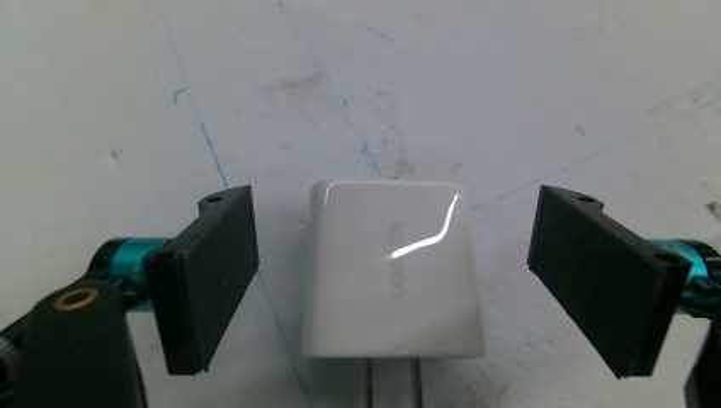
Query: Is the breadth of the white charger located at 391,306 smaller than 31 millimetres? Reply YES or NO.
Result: NO
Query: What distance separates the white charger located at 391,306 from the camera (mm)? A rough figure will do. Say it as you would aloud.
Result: Ninety millimetres
